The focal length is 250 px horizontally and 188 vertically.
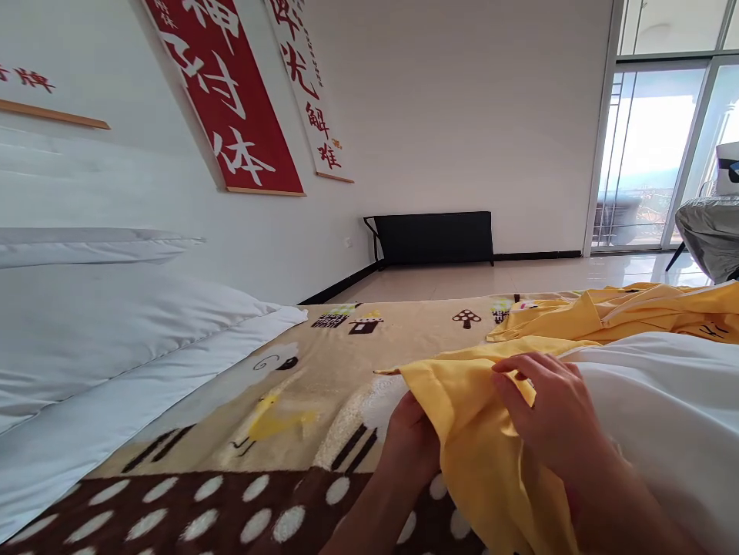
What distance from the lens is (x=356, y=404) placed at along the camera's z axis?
492 mm

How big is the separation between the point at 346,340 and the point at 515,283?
4.873ft

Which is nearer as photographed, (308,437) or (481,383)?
(481,383)

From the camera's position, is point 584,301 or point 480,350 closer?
point 480,350

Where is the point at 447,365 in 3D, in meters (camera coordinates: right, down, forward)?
(0.075, 0.122, 0.252)

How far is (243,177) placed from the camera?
1.510 meters

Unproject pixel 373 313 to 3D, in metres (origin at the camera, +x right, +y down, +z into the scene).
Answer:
(0.015, 0.158, 0.908)

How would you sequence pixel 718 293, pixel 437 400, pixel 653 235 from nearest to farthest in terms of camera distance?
pixel 437 400 < pixel 718 293 < pixel 653 235

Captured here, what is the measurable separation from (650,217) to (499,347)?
17.483 ft

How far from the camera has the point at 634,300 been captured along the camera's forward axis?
39.5 cm

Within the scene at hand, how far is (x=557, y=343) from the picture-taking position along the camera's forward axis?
13.41 inches

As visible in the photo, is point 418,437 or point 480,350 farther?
point 480,350

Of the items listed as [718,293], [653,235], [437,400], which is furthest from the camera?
[653,235]

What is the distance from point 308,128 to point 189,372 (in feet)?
6.134

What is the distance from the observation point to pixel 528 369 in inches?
6.83

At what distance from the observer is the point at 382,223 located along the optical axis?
248.8 cm

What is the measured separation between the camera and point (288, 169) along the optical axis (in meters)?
1.724

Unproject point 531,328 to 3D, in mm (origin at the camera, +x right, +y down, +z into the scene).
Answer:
(376, 170, 517)

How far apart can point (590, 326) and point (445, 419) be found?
17.59 inches

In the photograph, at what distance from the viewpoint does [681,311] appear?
33.2cm

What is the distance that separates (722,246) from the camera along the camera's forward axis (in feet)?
2.383

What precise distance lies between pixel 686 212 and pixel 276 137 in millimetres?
2279

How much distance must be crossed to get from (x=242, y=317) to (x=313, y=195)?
1404mm
